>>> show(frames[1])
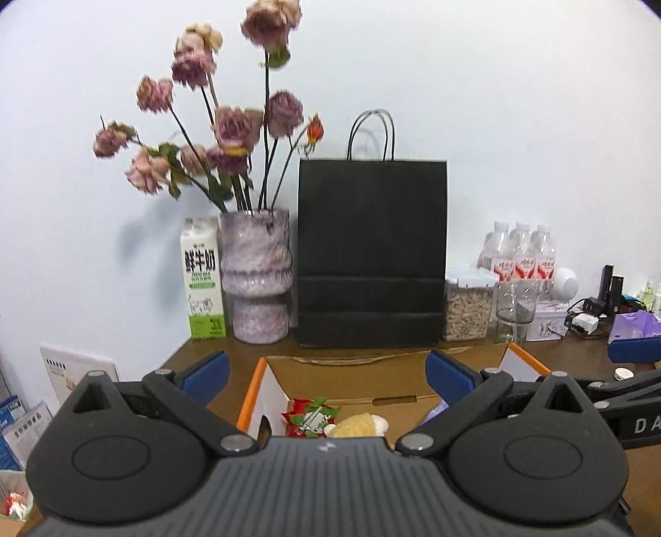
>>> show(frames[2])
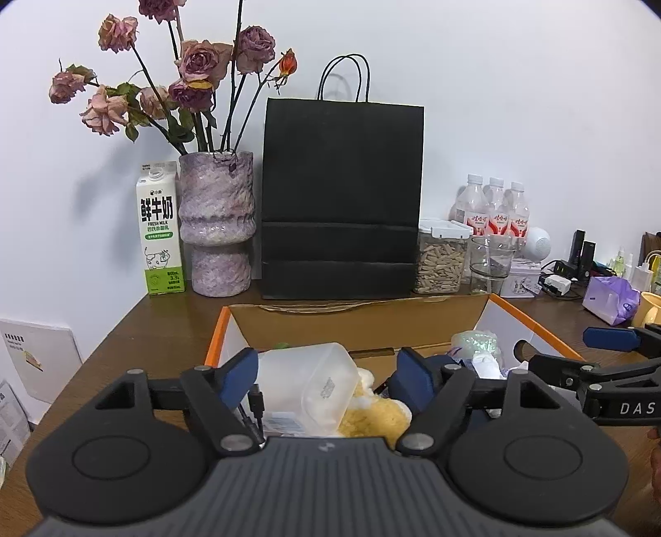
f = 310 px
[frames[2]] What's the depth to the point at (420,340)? That's 14.8 inches.
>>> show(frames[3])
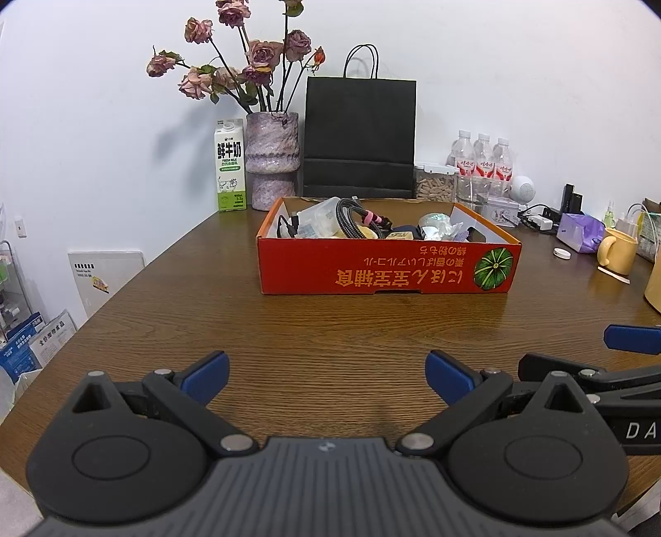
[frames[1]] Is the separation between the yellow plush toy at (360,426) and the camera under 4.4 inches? nope
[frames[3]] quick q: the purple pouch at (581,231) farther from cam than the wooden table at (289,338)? yep
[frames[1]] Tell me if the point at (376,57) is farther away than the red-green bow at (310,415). yep
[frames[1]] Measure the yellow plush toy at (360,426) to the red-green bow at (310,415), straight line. Close to 2.5 inches.
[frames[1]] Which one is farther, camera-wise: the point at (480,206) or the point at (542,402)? The point at (480,206) is the more distant one.
